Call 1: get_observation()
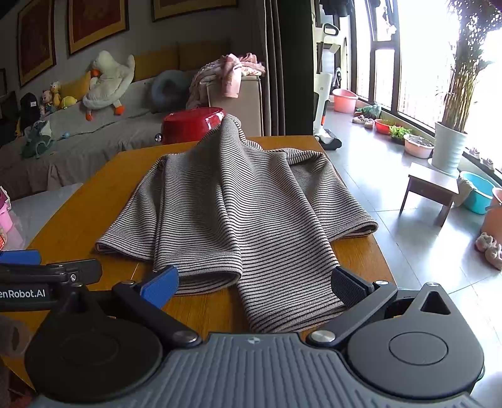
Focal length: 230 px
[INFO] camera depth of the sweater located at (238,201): 26.9 centimeters.
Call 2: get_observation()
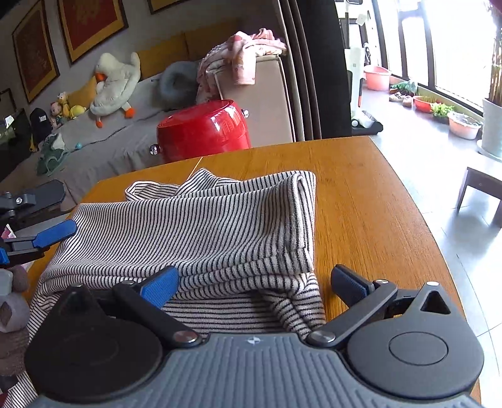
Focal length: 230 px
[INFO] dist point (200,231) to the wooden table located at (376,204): 16.3 centimeters.
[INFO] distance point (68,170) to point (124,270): 142.7 centimeters.
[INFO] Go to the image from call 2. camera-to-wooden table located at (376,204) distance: 20.2 centimeters.
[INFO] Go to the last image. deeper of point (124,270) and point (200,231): Point (200,231).
